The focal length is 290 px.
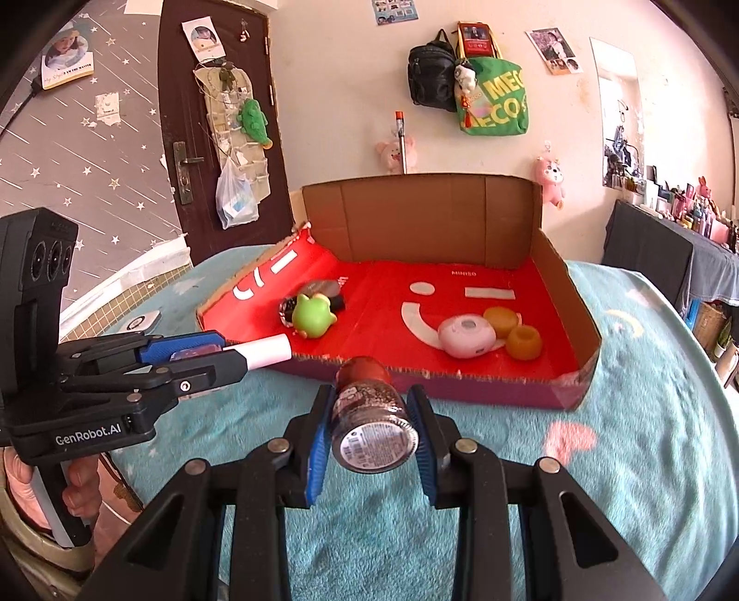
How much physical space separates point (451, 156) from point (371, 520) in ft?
4.640

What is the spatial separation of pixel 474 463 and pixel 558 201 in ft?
4.746

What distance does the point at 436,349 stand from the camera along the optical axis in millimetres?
259

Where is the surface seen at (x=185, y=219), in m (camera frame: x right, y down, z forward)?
(-0.703, -0.388, 0.859)

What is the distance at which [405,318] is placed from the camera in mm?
302

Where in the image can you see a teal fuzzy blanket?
(624, 416)

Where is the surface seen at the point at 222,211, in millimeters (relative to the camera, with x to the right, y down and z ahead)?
(-603, -449, 983)

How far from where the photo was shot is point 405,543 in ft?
0.407

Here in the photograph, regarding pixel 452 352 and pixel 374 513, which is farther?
pixel 452 352

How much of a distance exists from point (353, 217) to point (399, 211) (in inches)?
2.89

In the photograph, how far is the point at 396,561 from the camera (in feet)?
0.375

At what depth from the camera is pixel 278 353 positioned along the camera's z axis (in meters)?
0.167

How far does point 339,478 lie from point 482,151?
1.409 m

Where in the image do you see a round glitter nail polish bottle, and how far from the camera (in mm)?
(374, 430), 87 mm

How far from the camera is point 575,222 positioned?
1112mm

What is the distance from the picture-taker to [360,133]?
119.9 cm

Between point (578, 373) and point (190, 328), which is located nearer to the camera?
point (578, 373)

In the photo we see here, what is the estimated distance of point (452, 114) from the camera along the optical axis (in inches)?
40.34
